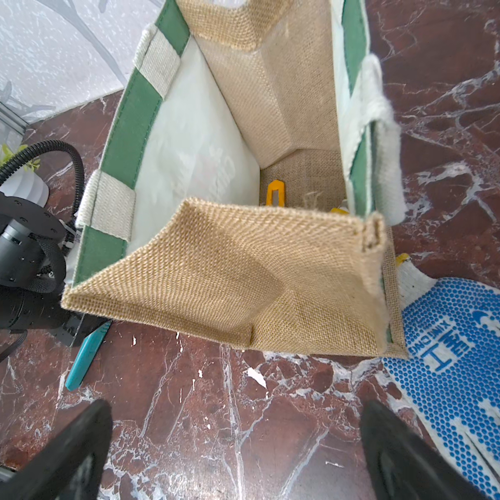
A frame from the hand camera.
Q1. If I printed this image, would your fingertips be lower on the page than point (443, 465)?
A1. No.

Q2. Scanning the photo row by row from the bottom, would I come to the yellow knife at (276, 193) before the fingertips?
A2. No.

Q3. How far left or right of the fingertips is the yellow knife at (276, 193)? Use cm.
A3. It's 5.6 centimetres to the right.

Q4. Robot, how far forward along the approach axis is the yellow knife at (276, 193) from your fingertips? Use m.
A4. About 0.318 metres.

